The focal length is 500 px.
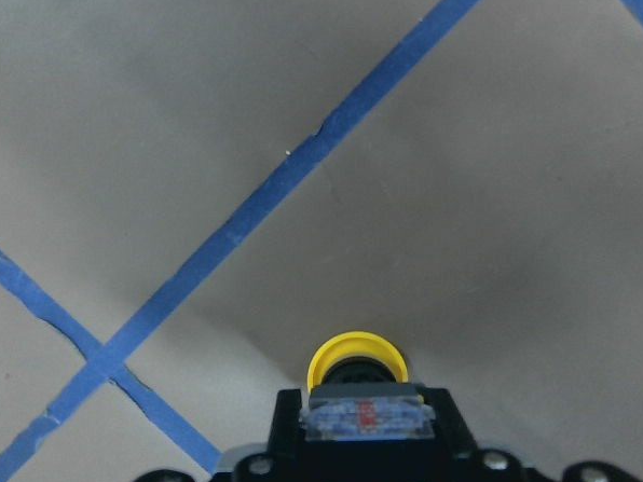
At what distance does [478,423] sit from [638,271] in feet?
0.287

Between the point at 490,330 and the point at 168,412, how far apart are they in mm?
133

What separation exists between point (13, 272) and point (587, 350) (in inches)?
9.03

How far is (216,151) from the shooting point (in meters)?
0.192

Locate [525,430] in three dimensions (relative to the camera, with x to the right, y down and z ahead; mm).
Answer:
(83, 77, 203)

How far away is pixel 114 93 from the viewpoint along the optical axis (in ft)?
0.621

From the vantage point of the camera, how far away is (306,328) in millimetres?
199

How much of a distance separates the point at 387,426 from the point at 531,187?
0.112 m

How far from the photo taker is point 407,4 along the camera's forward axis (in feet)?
0.611

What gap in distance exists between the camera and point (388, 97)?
0.622 feet

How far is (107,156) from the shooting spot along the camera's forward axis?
192 millimetres

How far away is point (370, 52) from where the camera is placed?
18.8 cm

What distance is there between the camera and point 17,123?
0.624 ft

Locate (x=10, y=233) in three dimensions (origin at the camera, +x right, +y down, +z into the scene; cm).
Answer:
(-12.1, -0.3, 19.4)

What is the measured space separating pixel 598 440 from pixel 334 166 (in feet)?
0.508

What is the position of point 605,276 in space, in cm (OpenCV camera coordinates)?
(11.2, 1.4, 19.7)

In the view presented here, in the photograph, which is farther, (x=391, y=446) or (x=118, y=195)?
(x=118, y=195)

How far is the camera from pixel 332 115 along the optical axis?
0.190 meters

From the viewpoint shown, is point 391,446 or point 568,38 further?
point 568,38

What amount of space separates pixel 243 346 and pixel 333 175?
3.02 inches
